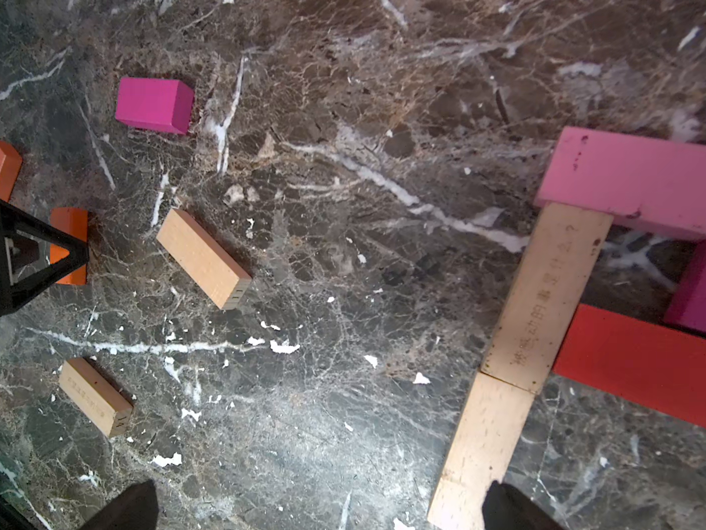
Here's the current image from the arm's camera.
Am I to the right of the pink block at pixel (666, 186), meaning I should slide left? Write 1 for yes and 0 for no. 0
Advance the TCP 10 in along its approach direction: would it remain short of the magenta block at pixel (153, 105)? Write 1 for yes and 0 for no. 0
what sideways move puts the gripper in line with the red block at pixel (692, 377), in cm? right by 14.0
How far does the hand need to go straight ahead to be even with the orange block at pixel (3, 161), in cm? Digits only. 28.2
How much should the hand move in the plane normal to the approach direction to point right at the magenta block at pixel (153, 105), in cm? left by 11.7; up by 10.1
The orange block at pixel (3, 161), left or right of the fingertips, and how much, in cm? left by 30.3
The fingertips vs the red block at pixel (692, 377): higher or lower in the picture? lower
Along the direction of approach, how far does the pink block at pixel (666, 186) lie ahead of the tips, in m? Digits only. 0.072
